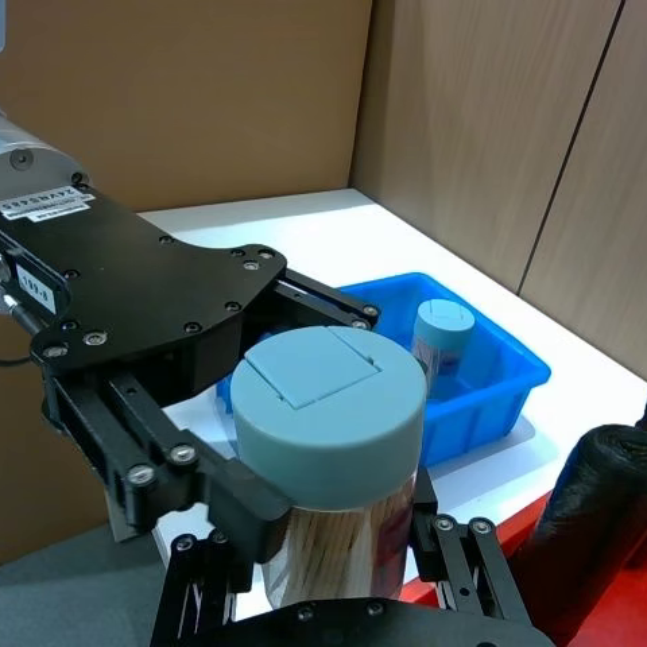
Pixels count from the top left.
Verify: width of the pale blue lid at (x=326, y=398) > 20 millimetres?
Yes.
What distance separates the pale blue lid at (x=326, y=398) from the camera?
120 millimetres.
